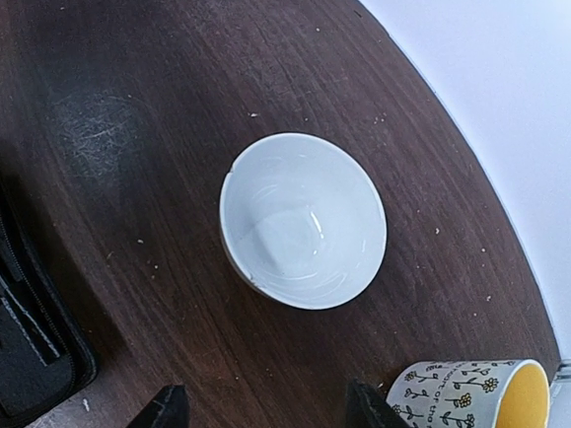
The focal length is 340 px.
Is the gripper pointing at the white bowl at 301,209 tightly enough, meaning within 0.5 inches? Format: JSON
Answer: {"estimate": false}
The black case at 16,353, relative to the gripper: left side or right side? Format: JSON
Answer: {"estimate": "left"}
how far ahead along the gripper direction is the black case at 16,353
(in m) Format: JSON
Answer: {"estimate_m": 0.054}
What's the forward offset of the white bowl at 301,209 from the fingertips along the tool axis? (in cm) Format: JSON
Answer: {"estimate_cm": 18.3}
